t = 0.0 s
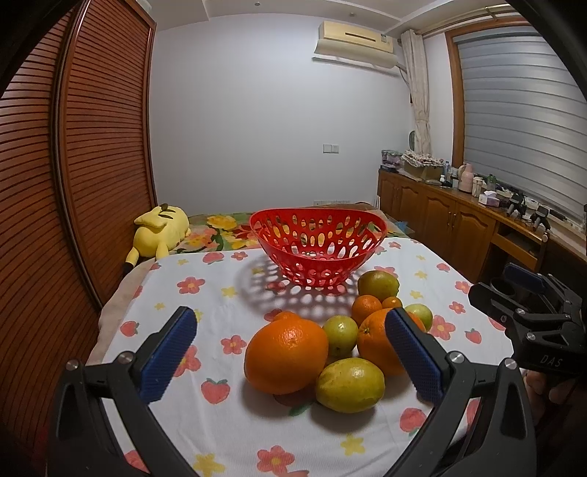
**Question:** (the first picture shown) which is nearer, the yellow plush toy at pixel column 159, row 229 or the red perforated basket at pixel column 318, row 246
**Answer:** The red perforated basket, by the look of it.

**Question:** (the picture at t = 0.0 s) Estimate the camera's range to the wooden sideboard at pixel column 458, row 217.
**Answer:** 127.6cm or so.

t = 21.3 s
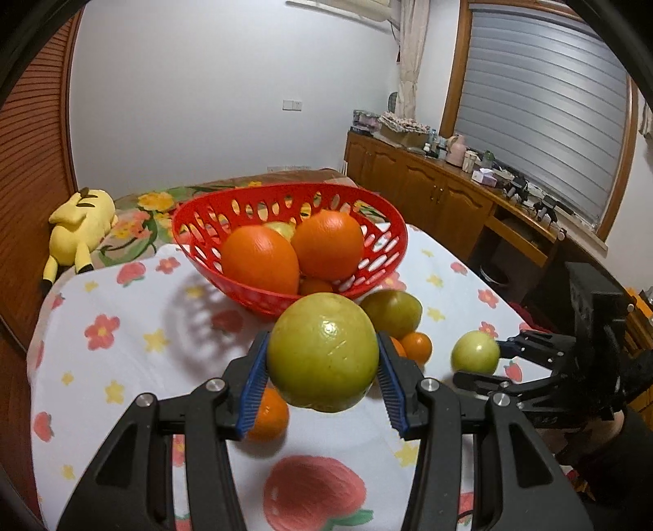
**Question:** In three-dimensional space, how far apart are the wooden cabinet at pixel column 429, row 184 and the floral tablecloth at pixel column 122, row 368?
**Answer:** Estimated: 171.7cm.

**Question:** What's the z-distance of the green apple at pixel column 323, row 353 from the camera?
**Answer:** Looks like 8.8cm.

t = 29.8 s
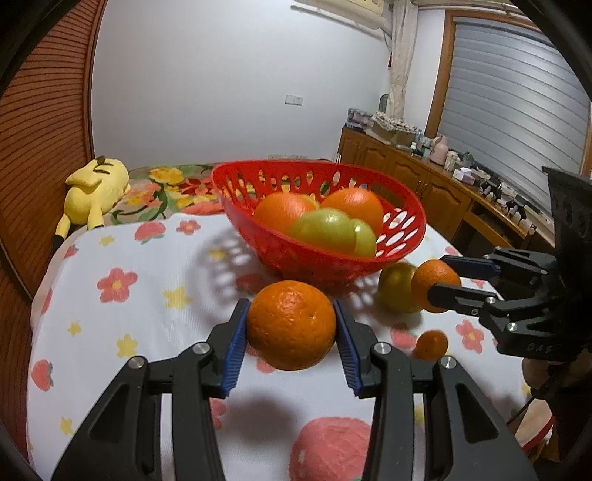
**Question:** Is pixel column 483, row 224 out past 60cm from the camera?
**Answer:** Yes.

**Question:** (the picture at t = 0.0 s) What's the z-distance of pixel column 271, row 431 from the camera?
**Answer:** It's roughly 16.5cm from the lens.

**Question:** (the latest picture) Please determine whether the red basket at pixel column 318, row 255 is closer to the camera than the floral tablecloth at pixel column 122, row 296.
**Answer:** Yes.

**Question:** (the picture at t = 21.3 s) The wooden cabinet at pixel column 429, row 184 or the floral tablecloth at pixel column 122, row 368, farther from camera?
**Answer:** the wooden cabinet

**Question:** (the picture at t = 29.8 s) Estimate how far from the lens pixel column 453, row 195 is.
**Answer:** Roughly 116.1cm from the viewpoint.

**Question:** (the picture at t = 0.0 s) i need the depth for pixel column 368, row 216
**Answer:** Roughly 43.8cm.

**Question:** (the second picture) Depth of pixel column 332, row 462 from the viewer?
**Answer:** 15.3cm from the camera.

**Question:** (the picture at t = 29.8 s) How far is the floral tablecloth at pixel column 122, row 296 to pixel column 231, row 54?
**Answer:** That's roughly 199.6cm.

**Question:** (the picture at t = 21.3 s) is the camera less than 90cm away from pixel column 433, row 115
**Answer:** No.

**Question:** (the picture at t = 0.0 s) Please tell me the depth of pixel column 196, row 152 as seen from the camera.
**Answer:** About 189.8cm from the camera.

